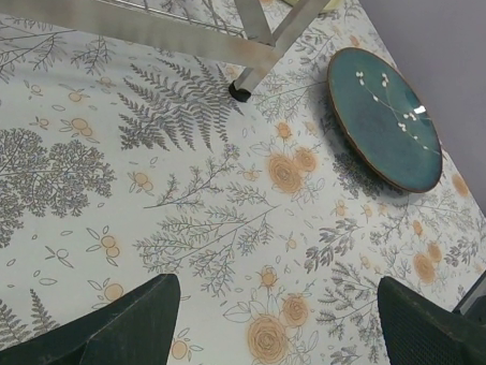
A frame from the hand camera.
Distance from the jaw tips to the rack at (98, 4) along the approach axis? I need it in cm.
Roughly 21.2 cm ahead of the tips.
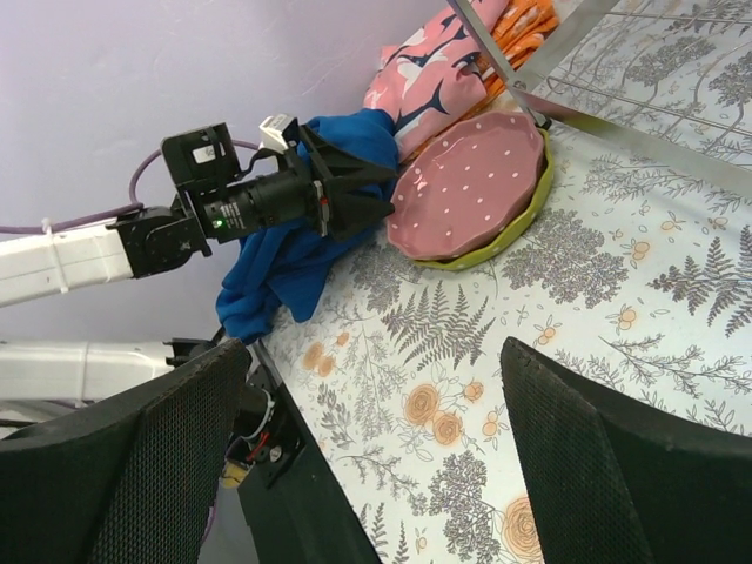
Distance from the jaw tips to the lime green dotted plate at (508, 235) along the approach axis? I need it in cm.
Roughly 24.1 cm ahead of the tips.
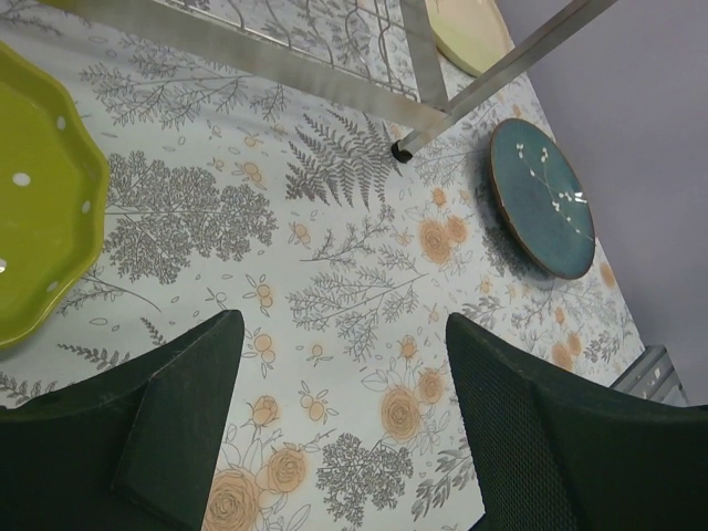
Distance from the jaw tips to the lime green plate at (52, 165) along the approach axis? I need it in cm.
Roughly 11.6 cm ahead of the tips.
